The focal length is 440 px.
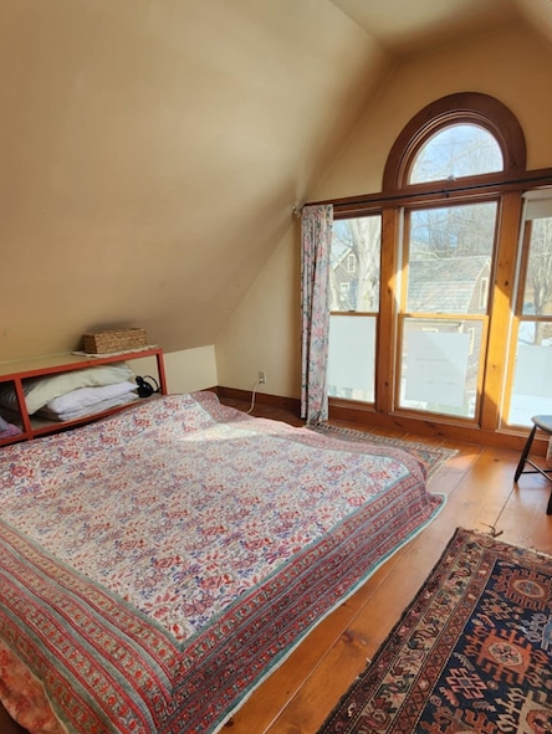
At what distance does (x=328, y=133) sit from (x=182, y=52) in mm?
1474

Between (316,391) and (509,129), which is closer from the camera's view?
(509,129)

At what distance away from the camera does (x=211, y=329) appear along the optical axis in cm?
463

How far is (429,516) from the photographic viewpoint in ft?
7.44

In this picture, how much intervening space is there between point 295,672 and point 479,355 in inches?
103

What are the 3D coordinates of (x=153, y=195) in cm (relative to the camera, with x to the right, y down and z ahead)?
(-71, -100, 280)

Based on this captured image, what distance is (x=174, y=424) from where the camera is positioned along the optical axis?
2.74m

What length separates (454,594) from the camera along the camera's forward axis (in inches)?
66.4

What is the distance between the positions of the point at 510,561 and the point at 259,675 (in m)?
1.24

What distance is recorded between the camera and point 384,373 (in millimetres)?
3708

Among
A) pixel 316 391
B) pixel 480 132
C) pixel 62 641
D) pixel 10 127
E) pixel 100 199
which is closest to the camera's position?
pixel 62 641

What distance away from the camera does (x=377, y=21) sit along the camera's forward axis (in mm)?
2784

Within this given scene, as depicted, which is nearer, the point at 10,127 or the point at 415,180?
the point at 10,127

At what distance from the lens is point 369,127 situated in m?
3.54

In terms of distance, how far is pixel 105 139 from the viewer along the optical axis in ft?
7.64

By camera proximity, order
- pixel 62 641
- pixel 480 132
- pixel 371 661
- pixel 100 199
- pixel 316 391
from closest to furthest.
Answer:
pixel 62 641
pixel 371 661
pixel 100 199
pixel 480 132
pixel 316 391

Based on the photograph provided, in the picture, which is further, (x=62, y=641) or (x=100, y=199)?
(x=100, y=199)

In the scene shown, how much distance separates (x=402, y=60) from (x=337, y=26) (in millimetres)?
844

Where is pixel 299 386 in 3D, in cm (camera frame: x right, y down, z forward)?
(24, 22, 427)

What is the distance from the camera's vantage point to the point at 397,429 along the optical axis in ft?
12.1

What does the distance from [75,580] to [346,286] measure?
312 centimetres

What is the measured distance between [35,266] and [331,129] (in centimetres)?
225

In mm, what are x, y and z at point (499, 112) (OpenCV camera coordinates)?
(1452, -1623, 2960)
